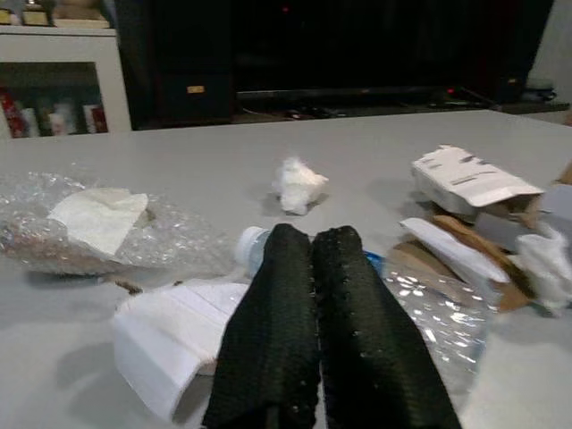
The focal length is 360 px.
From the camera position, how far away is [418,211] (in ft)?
1.160

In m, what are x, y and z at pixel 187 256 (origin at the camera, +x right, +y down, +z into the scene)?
(-0.065, 0.029, 0.240)

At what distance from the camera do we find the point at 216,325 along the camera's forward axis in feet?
0.537

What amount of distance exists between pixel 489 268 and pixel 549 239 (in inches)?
1.41

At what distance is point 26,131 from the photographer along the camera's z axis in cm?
93.8

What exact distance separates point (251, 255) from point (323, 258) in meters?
0.142

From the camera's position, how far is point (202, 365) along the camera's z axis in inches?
5.81

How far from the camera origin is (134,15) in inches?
36.68

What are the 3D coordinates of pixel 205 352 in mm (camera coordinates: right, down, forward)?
(-33, 58, 150)

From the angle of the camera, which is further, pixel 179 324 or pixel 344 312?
pixel 179 324

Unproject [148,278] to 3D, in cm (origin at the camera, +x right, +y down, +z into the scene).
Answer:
(-8.8, 4.3, 23.3)

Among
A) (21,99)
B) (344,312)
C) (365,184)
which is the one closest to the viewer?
(344,312)

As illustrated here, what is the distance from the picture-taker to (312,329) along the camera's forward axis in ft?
0.205

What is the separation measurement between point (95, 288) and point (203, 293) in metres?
0.099

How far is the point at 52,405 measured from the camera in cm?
16.2

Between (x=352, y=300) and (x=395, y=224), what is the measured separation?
0.274 m

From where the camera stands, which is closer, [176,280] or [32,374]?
[32,374]

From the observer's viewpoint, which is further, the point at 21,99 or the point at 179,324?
the point at 21,99

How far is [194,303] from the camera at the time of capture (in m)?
0.172

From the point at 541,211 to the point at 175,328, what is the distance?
0.228 meters

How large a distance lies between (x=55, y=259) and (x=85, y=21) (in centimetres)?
99.5

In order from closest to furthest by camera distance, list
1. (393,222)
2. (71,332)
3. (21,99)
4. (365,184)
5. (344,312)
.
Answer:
1. (344,312)
2. (71,332)
3. (393,222)
4. (365,184)
5. (21,99)

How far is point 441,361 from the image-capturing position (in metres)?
0.187
